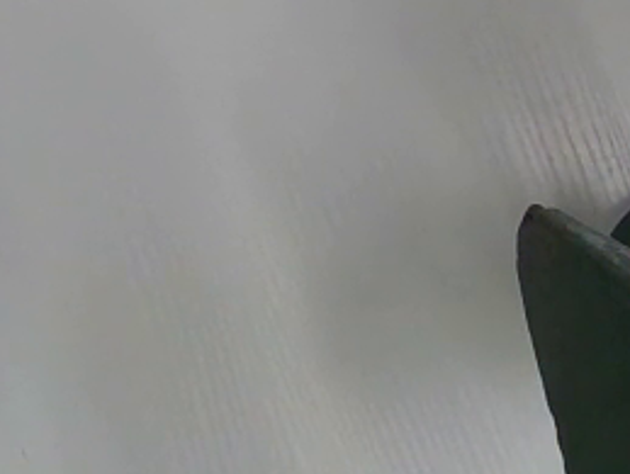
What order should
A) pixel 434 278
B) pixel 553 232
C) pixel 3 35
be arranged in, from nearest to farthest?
pixel 553 232 → pixel 3 35 → pixel 434 278

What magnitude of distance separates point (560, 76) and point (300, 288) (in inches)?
5.23

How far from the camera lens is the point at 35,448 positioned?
357 mm

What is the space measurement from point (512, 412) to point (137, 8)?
212mm

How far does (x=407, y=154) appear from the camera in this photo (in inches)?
14.64

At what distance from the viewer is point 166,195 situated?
360mm

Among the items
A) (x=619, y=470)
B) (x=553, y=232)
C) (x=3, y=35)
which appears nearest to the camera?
(x=619, y=470)

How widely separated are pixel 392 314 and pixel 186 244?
0.274ft

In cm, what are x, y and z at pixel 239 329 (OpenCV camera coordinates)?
(-2.9, 3.4, 36.6)

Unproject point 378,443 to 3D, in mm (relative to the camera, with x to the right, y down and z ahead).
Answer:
(23, 77, 375)

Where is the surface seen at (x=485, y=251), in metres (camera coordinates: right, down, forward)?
(0.065, 0.005, 0.378)

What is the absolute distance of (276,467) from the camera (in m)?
0.370

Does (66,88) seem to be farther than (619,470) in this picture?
Yes

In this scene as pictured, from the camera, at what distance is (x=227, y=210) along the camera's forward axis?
1.192ft

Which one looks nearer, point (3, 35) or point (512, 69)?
point (3, 35)

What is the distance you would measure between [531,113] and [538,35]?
0.031 metres

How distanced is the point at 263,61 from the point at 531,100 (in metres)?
0.107

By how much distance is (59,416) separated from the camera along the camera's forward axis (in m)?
0.358

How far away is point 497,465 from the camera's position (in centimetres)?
38.2

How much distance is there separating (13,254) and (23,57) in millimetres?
75

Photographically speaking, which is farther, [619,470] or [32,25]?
[32,25]

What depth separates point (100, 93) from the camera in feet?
1.164

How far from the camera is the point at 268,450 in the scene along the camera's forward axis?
0.369 metres
